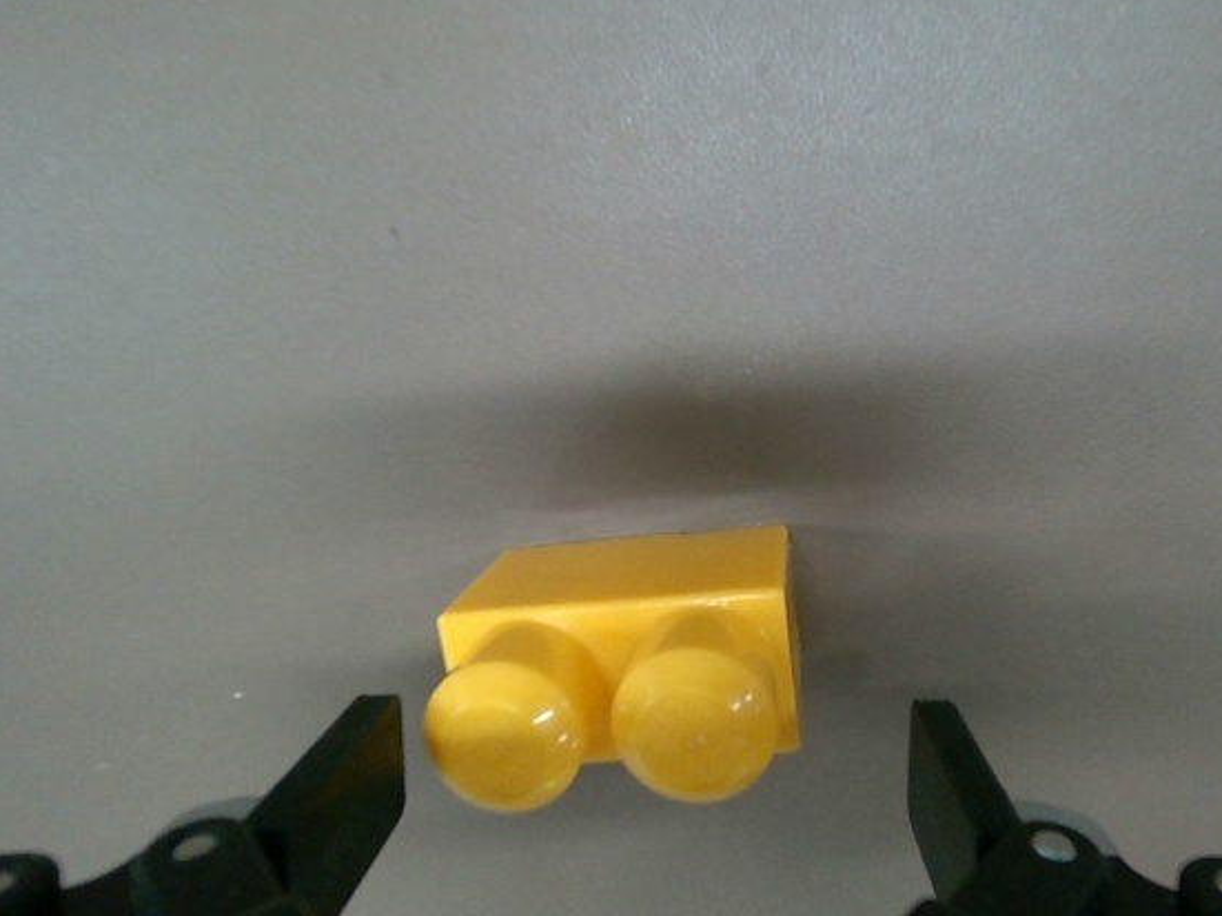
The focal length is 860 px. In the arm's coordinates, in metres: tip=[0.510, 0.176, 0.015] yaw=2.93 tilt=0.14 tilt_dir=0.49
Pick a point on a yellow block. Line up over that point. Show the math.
Yellow block: at (630, 662)
Going straight down, the gripper lands at: (676, 664)
Offset right in the picture ~ 0.000 m
Offset up in the picture ~ 0.024 m
Picture right, in the arm's axes = (cos(yaw), sin(yaw)) = (cos(2.93), sin(2.93)) = (-0.978, 0.210)
Picture up, in the arm's axes = (-sin(yaw), cos(yaw)) = (-0.210, -0.978)
Move = offset right * picture right + offset up * picture up = 0.000 * (-0.978, 0.210) + 0.024 * (-0.210, -0.978) = (-0.005, -0.023) m
New position = tip + move = (0.510, 0.176) + (-0.005, -0.023) = (0.505, 0.153) m
Length of the move = sqrt((-0.005)**2 + (-0.023)**2) = 0.024 m
Lined up before the move (within 0.02 m)? 0.024 >= 0.02, so no
